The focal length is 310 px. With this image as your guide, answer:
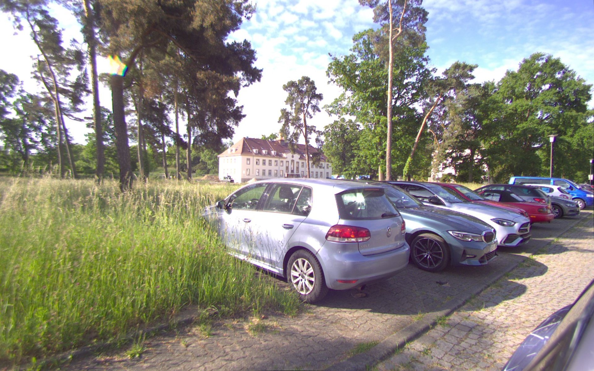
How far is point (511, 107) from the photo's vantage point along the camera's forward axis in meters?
61.5

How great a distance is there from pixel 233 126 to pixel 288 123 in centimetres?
5477

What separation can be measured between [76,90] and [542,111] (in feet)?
259

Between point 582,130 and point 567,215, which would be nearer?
point 567,215

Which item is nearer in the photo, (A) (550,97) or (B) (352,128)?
(A) (550,97)

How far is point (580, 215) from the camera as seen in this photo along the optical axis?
14.6 metres

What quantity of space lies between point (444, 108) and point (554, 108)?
78.3 feet

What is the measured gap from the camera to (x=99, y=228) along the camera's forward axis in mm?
3721

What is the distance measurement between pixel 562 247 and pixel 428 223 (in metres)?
4.82

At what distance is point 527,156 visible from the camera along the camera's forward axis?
58.8 meters

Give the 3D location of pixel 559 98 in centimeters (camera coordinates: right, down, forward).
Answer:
(5107, -1547, 5876)

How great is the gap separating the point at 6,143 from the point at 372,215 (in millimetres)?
105329

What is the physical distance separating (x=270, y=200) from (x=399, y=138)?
52361mm

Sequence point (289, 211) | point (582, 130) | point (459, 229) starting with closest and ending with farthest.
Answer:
point (289, 211), point (459, 229), point (582, 130)

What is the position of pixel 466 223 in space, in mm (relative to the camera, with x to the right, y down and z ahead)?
(2891, 656, 5109)

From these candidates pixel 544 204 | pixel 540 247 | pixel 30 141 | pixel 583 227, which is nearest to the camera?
pixel 540 247

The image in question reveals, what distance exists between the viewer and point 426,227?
5262 millimetres

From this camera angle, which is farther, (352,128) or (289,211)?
(352,128)

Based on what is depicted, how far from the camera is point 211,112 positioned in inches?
391

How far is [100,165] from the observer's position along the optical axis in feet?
64.8

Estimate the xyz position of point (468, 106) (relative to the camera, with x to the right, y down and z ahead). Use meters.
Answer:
(26.91, -11.15, 46.99)

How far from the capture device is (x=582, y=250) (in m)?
6.95

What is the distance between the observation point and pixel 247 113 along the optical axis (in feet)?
31.4
